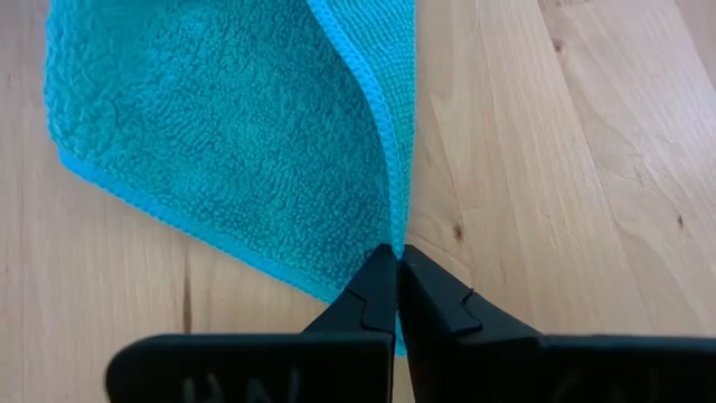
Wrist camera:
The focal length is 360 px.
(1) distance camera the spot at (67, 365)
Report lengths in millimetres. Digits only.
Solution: 109
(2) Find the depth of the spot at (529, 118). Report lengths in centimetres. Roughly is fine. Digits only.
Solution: 12
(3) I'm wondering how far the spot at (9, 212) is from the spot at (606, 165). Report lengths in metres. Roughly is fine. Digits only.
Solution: 0.20
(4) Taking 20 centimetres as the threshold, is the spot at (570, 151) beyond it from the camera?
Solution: Nope
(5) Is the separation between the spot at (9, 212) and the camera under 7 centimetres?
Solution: Nope
